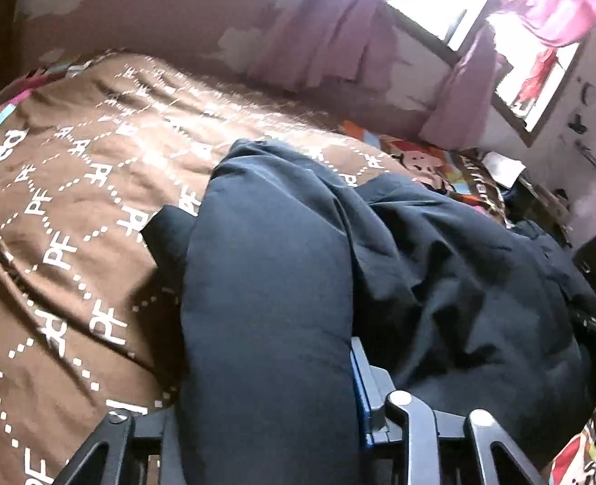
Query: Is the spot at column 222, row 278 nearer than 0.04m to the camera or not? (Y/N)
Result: N
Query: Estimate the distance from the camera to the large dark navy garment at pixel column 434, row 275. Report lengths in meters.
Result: Somewhere near 0.146m.
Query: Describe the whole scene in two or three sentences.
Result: A dark garment lies across a bed covered with a brown sheet printed with white letters and dotted lines. The gripper's jaws are at the bottom of the view, close to the cloth. Behind the bed there are pink curtains and a bright window in a wall with patchy paint.
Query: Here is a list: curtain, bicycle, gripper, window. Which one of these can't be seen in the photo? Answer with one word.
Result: Bicycle
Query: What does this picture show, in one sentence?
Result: It shows a gripper at a dark piece of clothing on a bed with a brown patterned sheet, in a room with pink curtains.
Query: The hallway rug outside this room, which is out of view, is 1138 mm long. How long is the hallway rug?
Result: The hallway rug is 1138 mm long.
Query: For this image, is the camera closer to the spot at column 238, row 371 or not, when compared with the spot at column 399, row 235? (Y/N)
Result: Y
